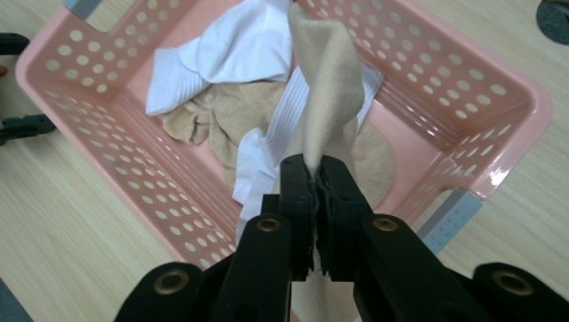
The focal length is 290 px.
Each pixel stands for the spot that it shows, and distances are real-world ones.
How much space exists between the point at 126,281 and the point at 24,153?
180 millimetres

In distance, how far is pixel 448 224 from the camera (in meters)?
0.15

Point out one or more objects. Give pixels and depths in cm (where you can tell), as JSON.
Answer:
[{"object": "beige sock", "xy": [328, 86]}, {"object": "white sock", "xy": [235, 46], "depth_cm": 25.2}, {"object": "basket", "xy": [101, 134], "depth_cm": 22.8}]

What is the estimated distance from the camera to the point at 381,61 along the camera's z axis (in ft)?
0.77

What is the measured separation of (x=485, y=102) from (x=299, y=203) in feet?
0.56

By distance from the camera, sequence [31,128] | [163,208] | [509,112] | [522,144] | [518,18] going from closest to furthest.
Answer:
[522,144] < [509,112] < [163,208] < [518,18] < [31,128]

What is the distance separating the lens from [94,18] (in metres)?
0.24

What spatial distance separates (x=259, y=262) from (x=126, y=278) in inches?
10.70

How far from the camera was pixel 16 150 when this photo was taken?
12.24 inches

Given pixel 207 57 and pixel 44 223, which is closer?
pixel 207 57

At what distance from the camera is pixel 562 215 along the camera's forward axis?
218 mm

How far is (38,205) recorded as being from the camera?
0.980ft

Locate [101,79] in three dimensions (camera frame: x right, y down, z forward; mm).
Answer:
(-168, -75, 267)

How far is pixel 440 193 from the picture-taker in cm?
18.0

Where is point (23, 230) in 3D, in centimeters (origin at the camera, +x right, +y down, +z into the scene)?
(-26.9, 7.2, 29.9)

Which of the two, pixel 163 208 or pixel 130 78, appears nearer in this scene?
pixel 163 208

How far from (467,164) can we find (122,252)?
11.65 inches

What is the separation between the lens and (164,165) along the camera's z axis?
267mm
